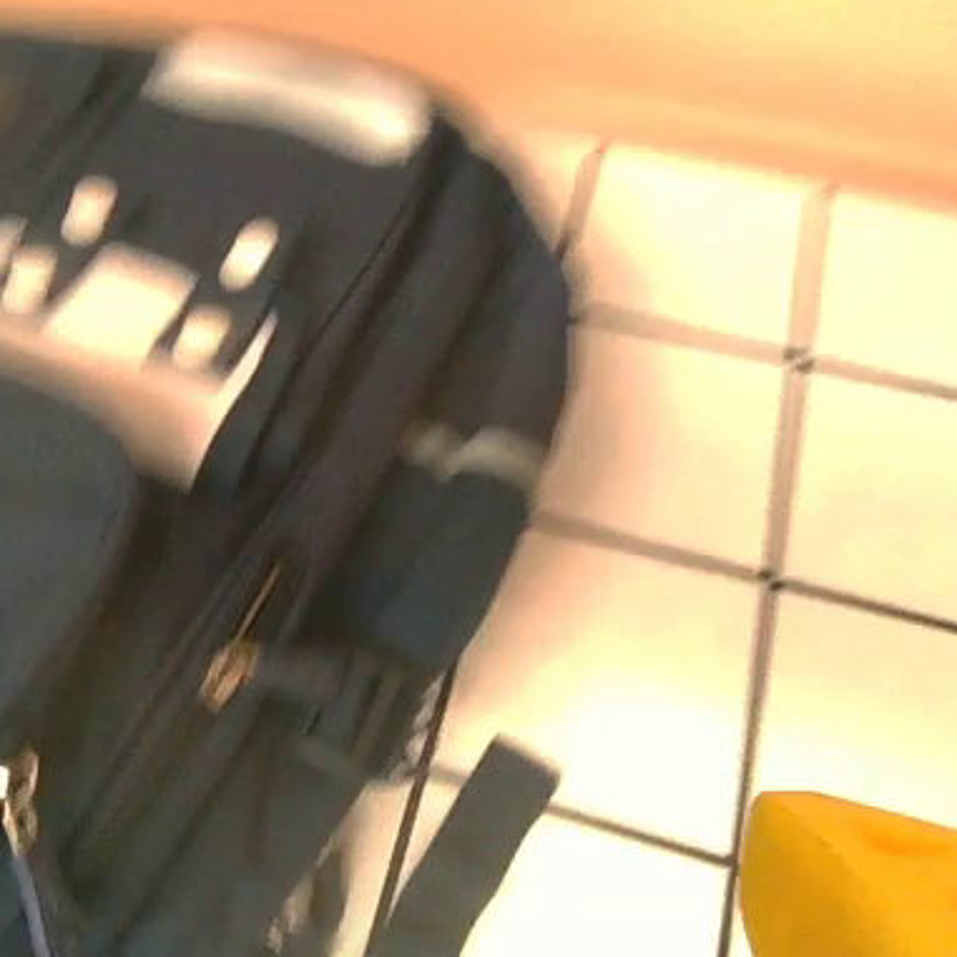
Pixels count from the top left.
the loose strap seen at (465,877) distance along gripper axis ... 15.1 centimetres
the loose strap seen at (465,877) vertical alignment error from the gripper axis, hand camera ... 17.2 centimetres down
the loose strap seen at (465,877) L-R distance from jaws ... 3.7 centimetres right
